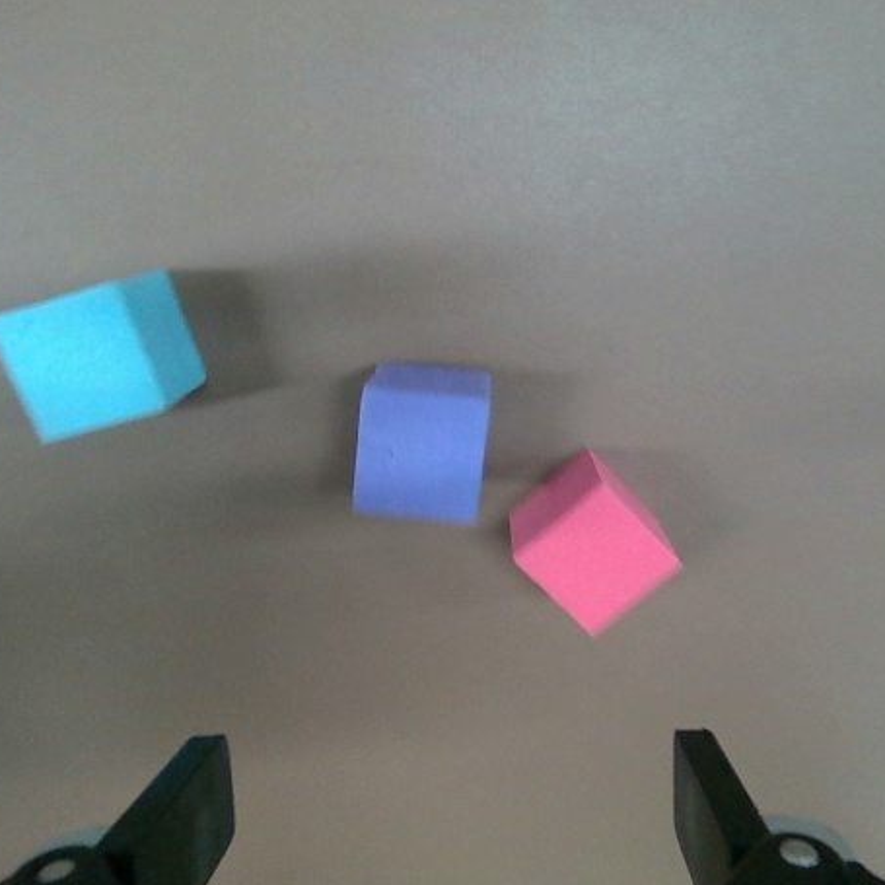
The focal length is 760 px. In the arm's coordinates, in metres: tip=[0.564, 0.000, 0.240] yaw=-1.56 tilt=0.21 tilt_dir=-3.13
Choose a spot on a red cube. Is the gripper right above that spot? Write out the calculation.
Red cube: pixel (592, 541)
Where the gripper would land: (476, 460)
Gap right in the image: about 0.056 m
Gap up in the image: about -0.045 m
Image right, in the arm's axes = (cos(yaw), sin(yaw)) = (cos(-1.56), sin(-1.56)) = (0.011, -1.000)
Image up, in the arm's axes = (-sin(yaw), cos(yaw)) = (1.000, 0.011)
Move = gap right * image right + gap up * image up = 0.056 * (0.011, -1.000) + (-0.045) * (1.000, 0.011) = (-0.044, -0.056) m
Target = tip + move = (0.564, 0.000) + (-0.044, -0.056) = (0.520, -0.056) m
Length of the move = sqrt((-0.044)^2 + (-0.056)^2) = 0.071 m
Lined up (within 0.02 m)? 0.071 >= 0.02, so no
